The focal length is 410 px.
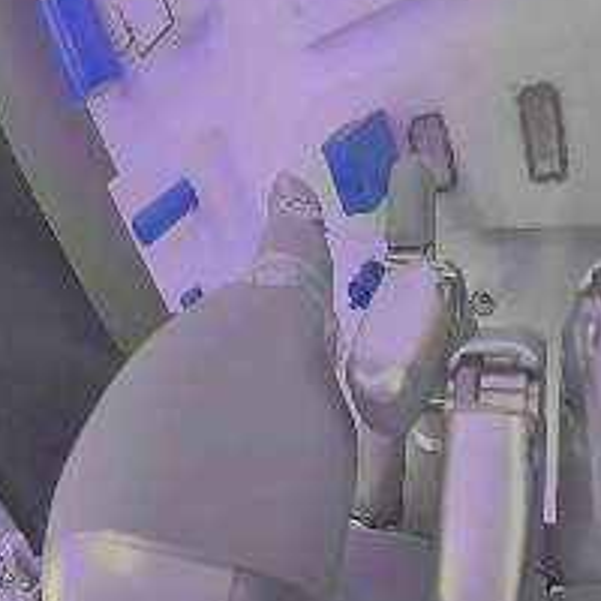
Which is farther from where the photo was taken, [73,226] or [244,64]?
[73,226]

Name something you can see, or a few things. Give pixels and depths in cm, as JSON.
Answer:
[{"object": "small blue block", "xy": [359, 157], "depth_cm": 12.2}]

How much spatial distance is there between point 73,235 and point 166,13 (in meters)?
0.449

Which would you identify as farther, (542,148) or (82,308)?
(82,308)

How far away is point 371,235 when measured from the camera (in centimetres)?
17.5

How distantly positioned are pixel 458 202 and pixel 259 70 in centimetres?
9.4

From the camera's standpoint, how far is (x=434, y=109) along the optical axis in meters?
0.119

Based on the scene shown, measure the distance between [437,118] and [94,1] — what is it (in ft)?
0.704

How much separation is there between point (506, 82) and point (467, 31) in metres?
0.017

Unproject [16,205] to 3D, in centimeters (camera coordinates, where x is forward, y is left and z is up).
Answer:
(90.4, 73.8, 19.2)

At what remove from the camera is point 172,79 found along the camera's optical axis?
20.5 centimetres

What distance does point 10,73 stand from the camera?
39.3cm

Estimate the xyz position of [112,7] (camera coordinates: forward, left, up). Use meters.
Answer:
(0.185, 0.103, 0.125)

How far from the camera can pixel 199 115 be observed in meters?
0.205

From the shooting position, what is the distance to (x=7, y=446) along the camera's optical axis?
91.5cm

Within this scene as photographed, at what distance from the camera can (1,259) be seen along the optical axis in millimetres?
886

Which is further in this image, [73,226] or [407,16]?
[73,226]

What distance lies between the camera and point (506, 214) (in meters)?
0.121
